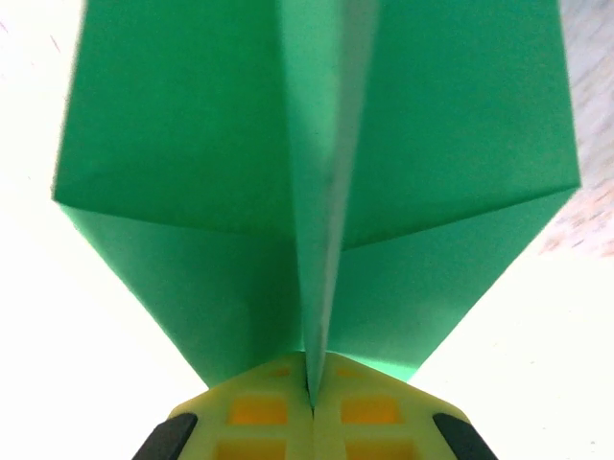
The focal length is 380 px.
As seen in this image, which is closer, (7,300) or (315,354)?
(315,354)

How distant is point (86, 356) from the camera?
16.9cm

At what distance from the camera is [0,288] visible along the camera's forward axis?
0.163 metres

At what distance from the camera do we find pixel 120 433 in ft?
0.597

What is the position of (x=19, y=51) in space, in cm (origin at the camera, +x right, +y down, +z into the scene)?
(-9.9, -6.3, 12.8)

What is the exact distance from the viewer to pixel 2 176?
0.145 m

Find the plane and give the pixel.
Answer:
(317, 182)

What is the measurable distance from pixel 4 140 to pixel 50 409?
131 mm

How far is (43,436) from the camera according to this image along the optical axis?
7.52 inches

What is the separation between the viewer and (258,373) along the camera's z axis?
0.078 metres

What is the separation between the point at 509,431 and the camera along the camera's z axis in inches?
5.86

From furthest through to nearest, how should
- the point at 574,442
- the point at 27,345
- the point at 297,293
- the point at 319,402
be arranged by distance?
the point at 27,345, the point at 574,442, the point at 297,293, the point at 319,402

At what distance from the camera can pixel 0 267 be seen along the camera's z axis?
159mm

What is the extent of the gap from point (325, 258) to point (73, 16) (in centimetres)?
11.6

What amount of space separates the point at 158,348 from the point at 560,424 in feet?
0.542

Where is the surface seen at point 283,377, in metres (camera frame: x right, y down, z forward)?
(-0.005, 0.029, 0.076)

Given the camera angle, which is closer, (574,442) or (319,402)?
(319,402)

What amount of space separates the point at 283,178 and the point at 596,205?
101 millimetres
